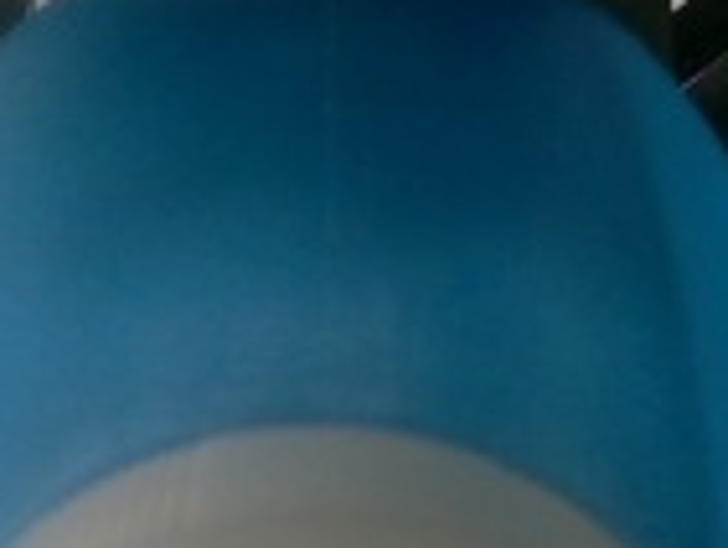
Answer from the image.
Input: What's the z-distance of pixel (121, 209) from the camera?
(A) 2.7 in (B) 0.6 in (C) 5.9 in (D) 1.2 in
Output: A
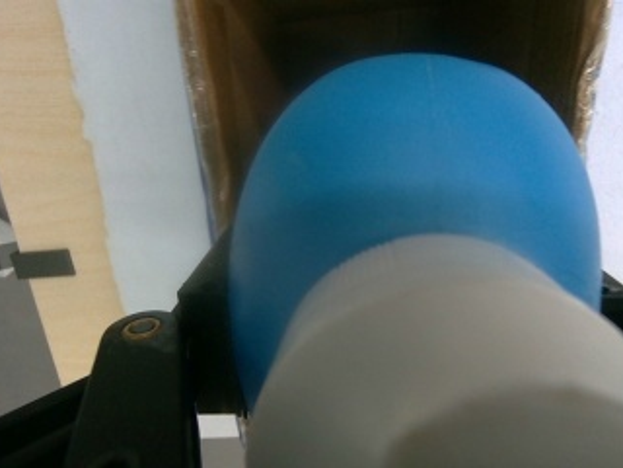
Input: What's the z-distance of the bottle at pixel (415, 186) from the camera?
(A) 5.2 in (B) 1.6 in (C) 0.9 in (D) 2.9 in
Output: D
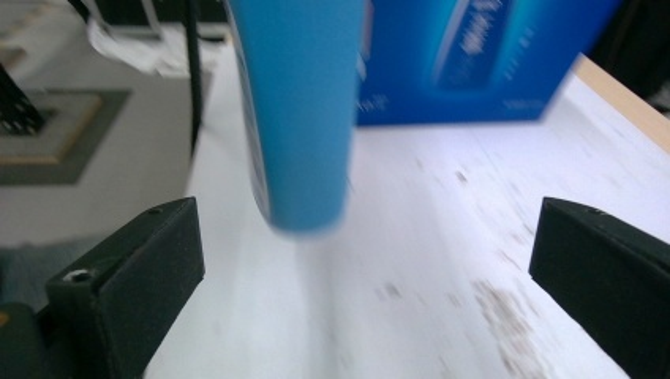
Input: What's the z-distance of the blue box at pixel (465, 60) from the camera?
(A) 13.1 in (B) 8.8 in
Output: A
